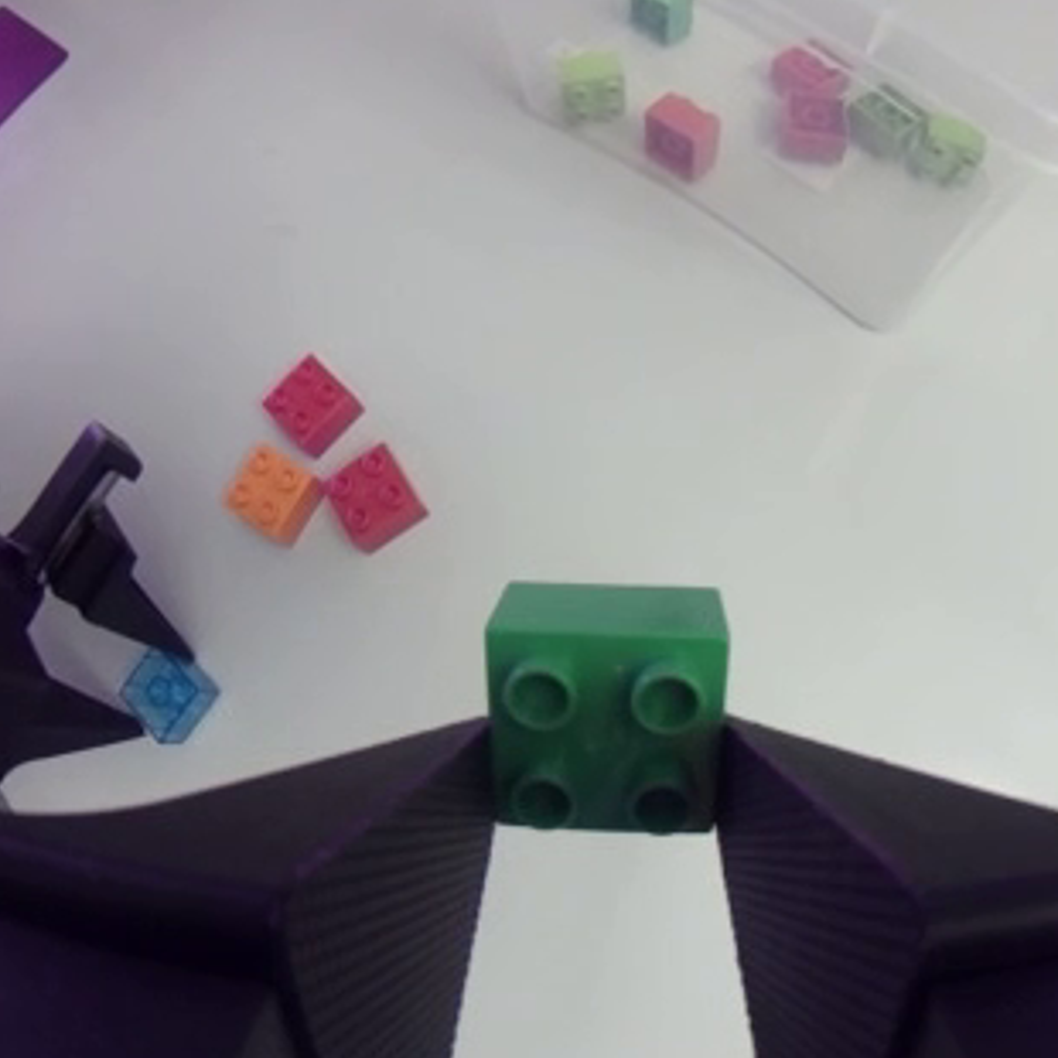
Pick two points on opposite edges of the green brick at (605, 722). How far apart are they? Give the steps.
Physical size ≈ 3.3 cm
Endpoints: (602, 829), (609, 583)
Size in the image = √((609 − 602)² + (829 − 583)²) = 246 px
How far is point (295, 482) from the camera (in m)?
0.300
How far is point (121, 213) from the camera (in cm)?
36.7
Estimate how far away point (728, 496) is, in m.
0.317
